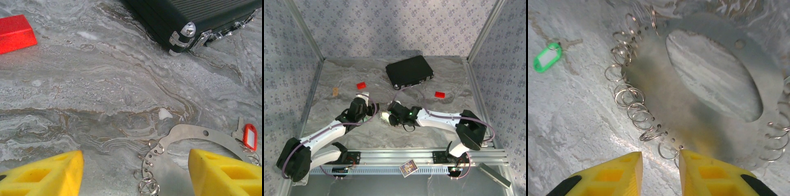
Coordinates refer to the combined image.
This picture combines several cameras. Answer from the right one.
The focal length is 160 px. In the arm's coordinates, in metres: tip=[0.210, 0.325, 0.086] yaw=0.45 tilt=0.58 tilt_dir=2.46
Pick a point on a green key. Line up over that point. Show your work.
Green key: at (546, 57)
Where the gripper would land: (679, 138)
Gap right in the picture ≈ -0.161 m
Gap up in the picture ≈ 0.098 m
Picture right, in the arm's axes = (cos(yaw), sin(yaw)) = (cos(0.45), sin(0.45)) = (0.900, 0.435)
Picture up, in the arm's axes = (-sin(yaw), cos(yaw)) = (-0.435, 0.900)
Move = gap right * picture right + gap up * picture up = -0.161 * (0.900, 0.435) + 0.098 * (-0.435, 0.900) = (-0.188, 0.018) m
Goal = tip + move = (0.210, 0.325) + (-0.188, 0.018) = (0.022, 0.343) m
Distance to move = sqrt((-0.188)^2 + 0.018^2) = 0.189 m
Lined up to begin with (within 0.02 m)? 0.189 >= 0.02, so no
